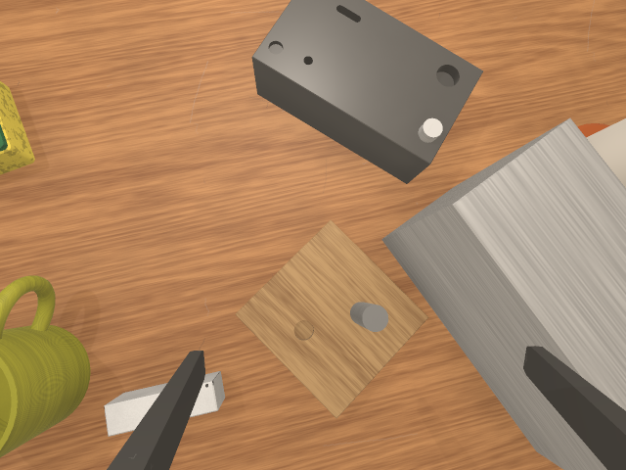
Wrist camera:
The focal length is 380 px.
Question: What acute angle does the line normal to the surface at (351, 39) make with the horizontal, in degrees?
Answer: 90 degrees

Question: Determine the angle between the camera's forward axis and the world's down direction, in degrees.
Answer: 9 degrees

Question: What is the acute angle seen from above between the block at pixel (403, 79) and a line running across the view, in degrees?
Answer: 31 degrees

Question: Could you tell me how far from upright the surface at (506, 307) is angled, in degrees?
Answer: 0 degrees

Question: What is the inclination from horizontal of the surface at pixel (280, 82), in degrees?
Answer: 90 degrees

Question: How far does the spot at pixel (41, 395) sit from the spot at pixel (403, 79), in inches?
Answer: 12 inches

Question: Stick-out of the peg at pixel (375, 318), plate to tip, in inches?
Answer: 2 inches

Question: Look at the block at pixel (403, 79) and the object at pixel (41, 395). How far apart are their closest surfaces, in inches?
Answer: 8 inches

